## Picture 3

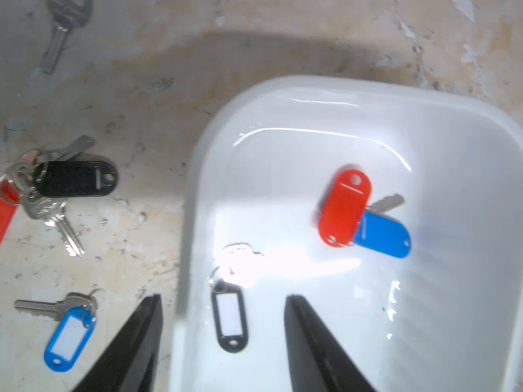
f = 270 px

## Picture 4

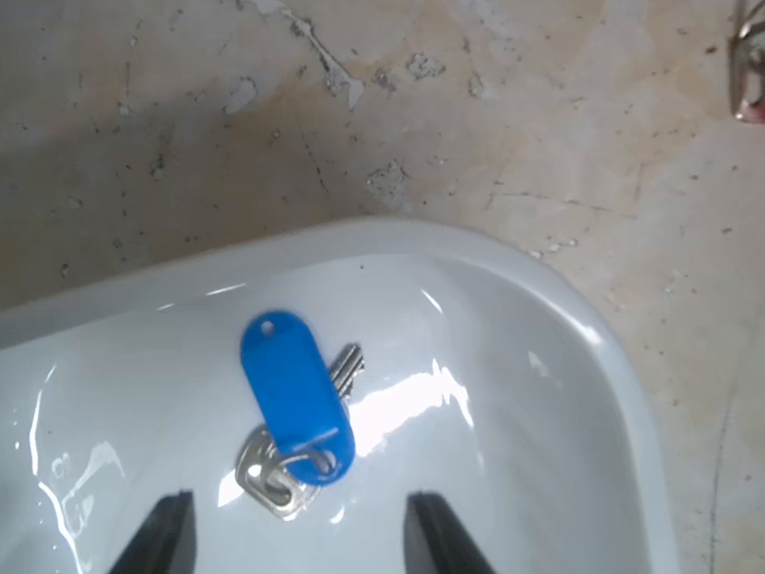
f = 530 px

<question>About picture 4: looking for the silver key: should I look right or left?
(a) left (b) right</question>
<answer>a</answer>
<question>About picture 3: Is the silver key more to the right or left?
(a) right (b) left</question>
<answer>b</answer>
